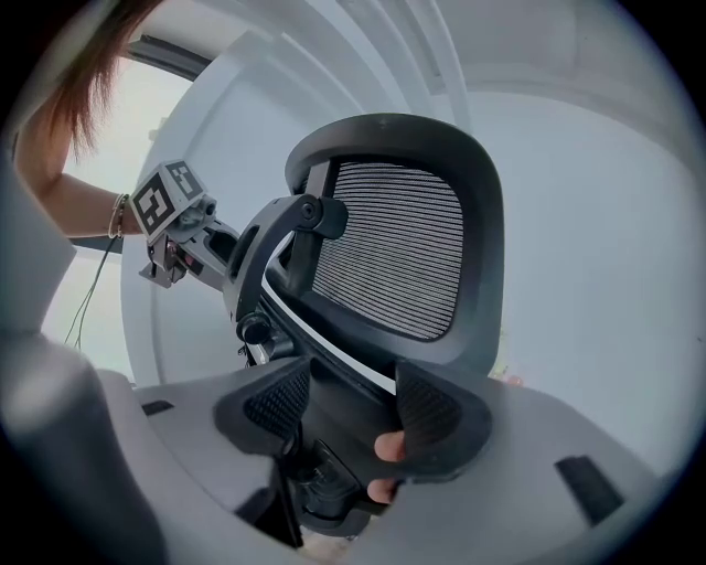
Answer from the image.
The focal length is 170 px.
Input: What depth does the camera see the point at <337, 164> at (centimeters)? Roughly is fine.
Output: Roughly 14 cm
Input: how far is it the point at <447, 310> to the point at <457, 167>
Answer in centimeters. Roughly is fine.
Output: Roughly 10 cm
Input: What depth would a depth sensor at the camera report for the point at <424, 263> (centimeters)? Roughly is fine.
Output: Roughly 11 cm
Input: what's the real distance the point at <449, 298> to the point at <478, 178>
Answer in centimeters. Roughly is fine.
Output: Roughly 9 cm
